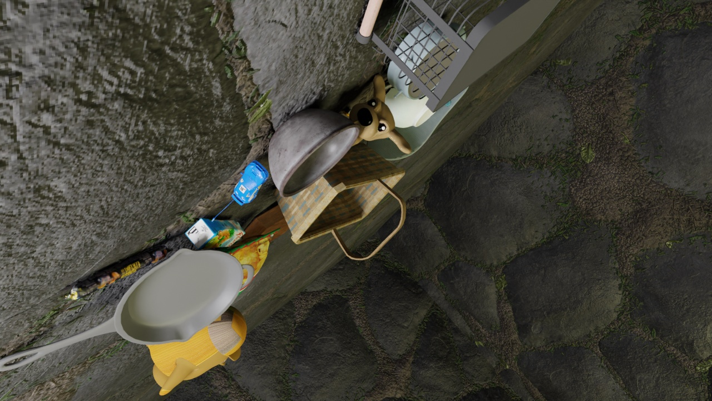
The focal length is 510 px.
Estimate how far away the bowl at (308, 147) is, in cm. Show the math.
Edges: (278, 193), (355, 122)
Physical size ≈ 14.4 cm
Size in the image = √((355 − 278)² + (193 − 122)²) = 105 px
Depth = focal length × physical size ÷ size in the image = 510 × 14.4 ÷ 105 = 69.9 cm
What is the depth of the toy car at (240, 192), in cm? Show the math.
Edges: (254, 160), (215, 219)
Physical size ≈ 9.9 cm
Size in the image = √((254 − 215)² + (219 − 160)²) = 71 px
Depth = focal length × physical size ÷ size in the image = 510 × 9.9 ÷ 71 = 71.1 cm
